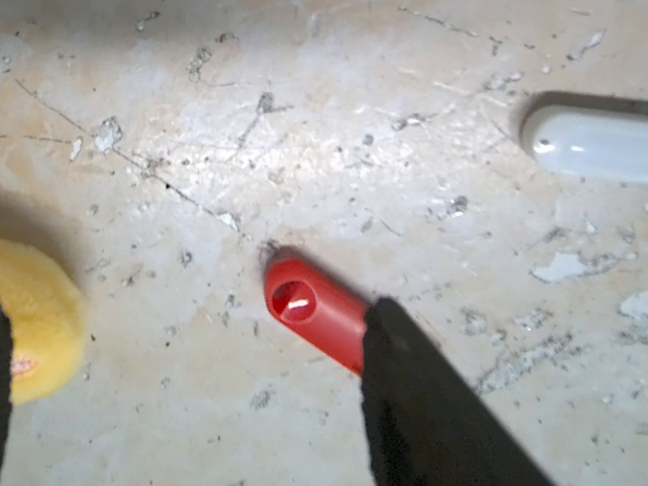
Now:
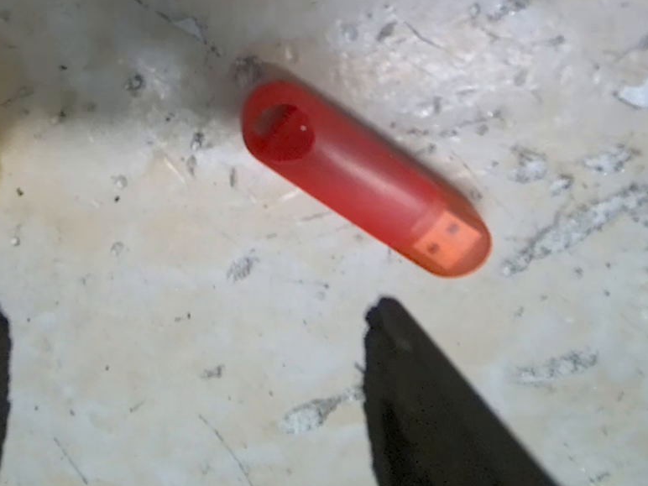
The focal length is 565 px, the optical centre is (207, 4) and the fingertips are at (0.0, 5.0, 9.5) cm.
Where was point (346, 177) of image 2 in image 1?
[340, 333]
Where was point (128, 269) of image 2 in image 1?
[173, 400]
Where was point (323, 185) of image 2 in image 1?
[324, 338]
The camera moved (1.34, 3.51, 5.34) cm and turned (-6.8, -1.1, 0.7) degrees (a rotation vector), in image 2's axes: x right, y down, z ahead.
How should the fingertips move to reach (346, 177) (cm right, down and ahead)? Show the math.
Same point in image 1: (340, 333)
Lens distortion: small, but non-square pixels can throw off triangulation
Estimated depth ~ 12.0 cm
Right of the camera ~ 3.0 cm
Down from the camera ~ 3.5 cm
From the fingertips = (right, down, depth) - fingertips = (3.0, 3.5, 12.0) - (0.0, 5.0, 9.5) = (3.0, -1.5, 2.5) cm
Between the fingers? no
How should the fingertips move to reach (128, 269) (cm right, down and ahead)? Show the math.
Same point in image 1: (173, 400)
Lens distortion: small
Without the rotation = (173, 400) rotated by (6.8, 1.1, -0.7) degrees = (190, 307)
Parallax in x = 190 - 128 = 62 px
Pixels from centre = 190 - 207 = -17 px
Depth = (focal length * move right - pixels from centre * move ahead) / parallax = (565 * 1.34 - (-17) * 5.34) / 62 = (757.1 - (-90.78)) / 62 = 847.88 / 62 = 13.7 cm
Right of the camera ~ -1.9 cm
Down from the camera ~ 6.0 cm
From the fingertips = (right, down, depth) - fingertips = (-1.9, 6.0, 13.7) - (0.0, 5.0, 9.5) = (-1.9, 1.0, 4.2) cm
Between the fingers? no
